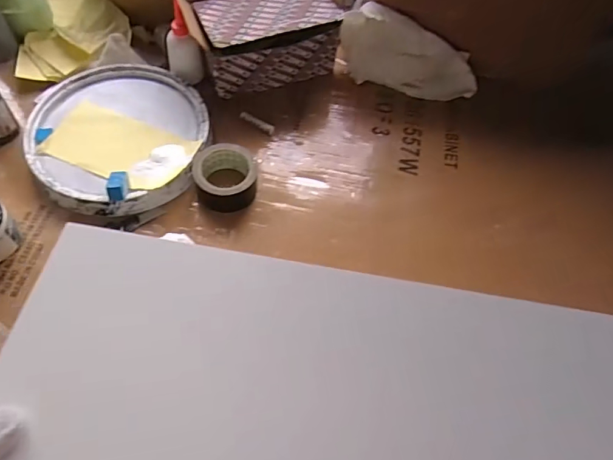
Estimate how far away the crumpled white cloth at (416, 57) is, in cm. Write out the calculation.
Endpoints: (340, 42), (475, 76)
Real size ≈ 25.8 cm
Apparent size = √((475 - 340)² + (76 - 42)²) = 139 px
Focal length ≈ 450 px
Depth = focal length · real size / apparent size = 450 · 25.8 / 139 = 83.5 cm
